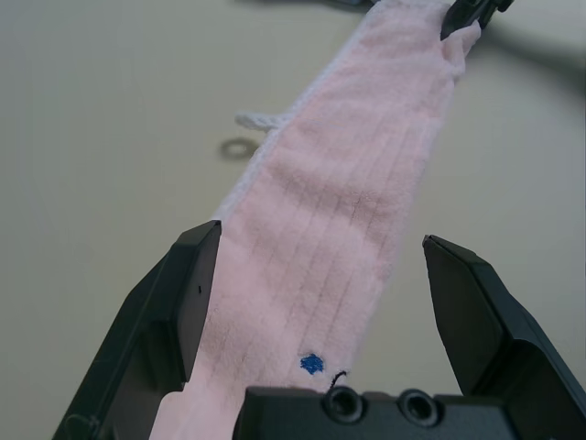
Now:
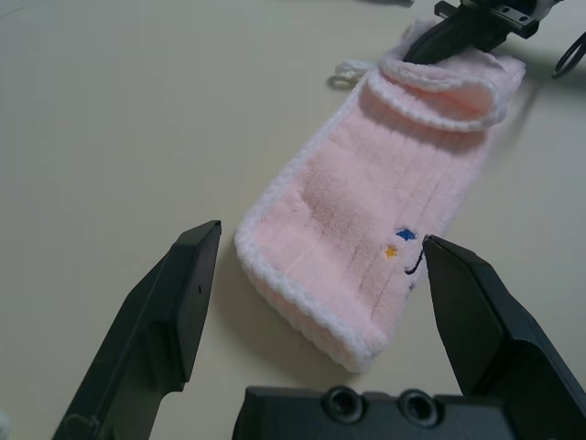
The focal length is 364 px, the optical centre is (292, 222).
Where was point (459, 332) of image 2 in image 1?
on the gripper
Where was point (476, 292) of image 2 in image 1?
on the gripper
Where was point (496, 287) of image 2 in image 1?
on the gripper
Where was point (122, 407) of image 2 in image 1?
on the gripper
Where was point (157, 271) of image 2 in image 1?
on the gripper
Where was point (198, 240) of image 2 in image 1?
on the gripper
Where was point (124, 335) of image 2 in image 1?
on the gripper
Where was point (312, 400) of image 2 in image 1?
on the gripper
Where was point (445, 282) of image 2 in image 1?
on the gripper
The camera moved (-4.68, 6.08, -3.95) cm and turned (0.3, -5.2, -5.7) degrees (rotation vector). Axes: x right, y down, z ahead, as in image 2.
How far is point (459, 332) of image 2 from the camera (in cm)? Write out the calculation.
Same point in image 1: it moves with the camera, so can't triangulate
Depth by eye ≈ 9.7 cm
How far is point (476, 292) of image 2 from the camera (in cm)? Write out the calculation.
Same point in image 1: it moves with the camera, so can't triangulate
Depth by eye ≈ 8.9 cm
